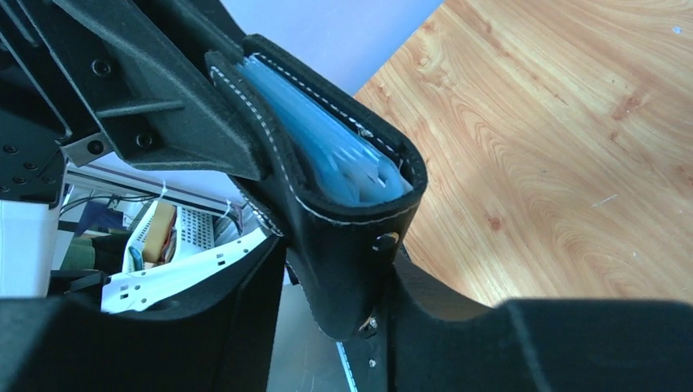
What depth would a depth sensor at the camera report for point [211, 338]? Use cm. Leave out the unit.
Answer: 6.5
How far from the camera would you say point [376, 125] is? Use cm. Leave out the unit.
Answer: 8.0
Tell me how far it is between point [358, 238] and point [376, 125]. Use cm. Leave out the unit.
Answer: 2.7
